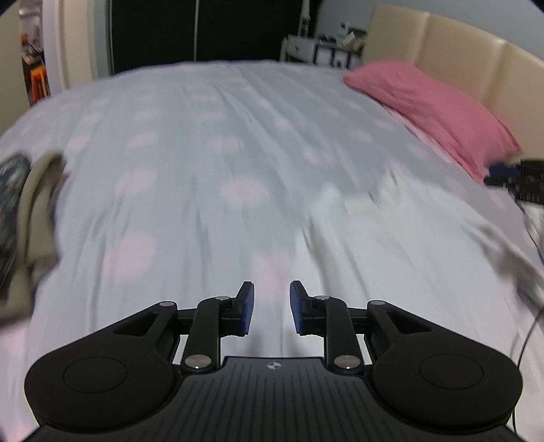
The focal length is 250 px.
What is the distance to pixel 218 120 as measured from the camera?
21.48 inches

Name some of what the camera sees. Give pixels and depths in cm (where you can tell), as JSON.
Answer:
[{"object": "white T-shirt", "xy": [408, 245], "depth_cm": 33.8}, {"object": "beige headboard", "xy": [459, 65]}]

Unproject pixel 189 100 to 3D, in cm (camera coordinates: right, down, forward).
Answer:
(-22.9, -36.5, 63.0)

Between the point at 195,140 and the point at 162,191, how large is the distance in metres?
0.17

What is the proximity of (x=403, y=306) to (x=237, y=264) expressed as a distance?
0.21 meters

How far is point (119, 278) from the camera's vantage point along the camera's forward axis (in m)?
0.24

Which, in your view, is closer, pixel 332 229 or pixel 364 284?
pixel 364 284

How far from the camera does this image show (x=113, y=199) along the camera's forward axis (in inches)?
13.01

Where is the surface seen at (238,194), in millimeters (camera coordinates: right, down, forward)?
(-46, -49, 368)

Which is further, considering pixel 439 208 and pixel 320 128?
pixel 320 128

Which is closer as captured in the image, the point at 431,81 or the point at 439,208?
the point at 439,208

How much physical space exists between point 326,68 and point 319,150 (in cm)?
111.4

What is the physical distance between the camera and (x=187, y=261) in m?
0.28

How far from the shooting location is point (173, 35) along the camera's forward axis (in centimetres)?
154.5

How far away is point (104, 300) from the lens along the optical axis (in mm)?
223

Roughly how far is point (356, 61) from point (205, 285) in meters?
1.80

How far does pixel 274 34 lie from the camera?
177.5 cm

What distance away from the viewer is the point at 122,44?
142.8cm
